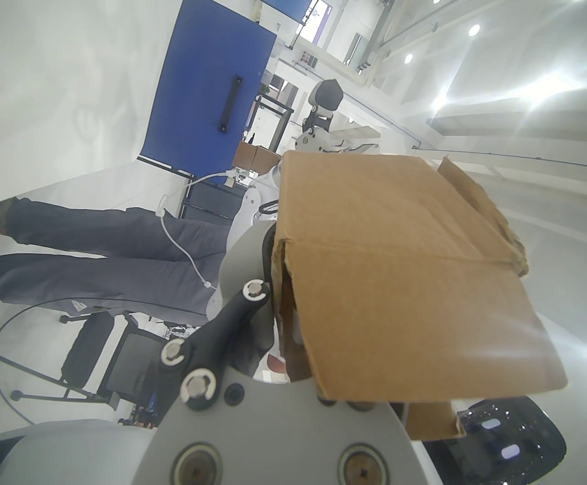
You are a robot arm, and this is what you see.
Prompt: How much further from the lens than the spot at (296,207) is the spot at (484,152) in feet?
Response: 15.7 feet

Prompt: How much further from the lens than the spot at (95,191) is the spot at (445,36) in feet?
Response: 9.1 feet

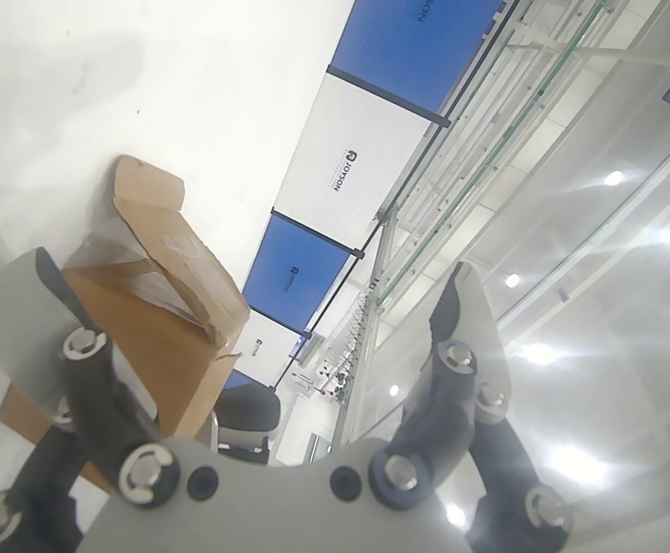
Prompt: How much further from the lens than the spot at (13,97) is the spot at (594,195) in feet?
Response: 14.6 feet

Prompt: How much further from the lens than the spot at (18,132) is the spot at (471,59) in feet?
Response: 8.0 feet

